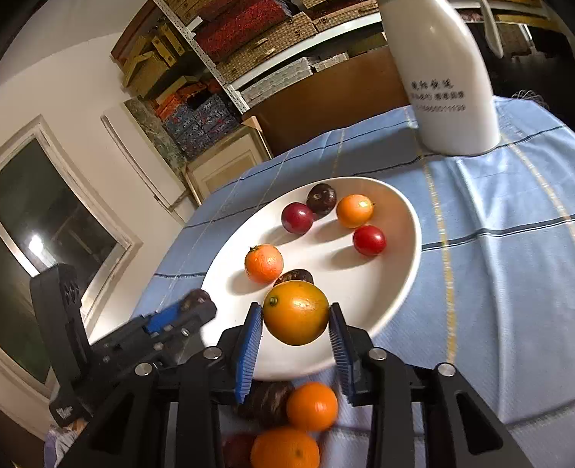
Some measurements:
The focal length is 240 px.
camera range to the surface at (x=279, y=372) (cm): 15
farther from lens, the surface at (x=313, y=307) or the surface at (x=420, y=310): surface at (x=420, y=310)
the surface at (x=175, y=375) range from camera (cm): 7
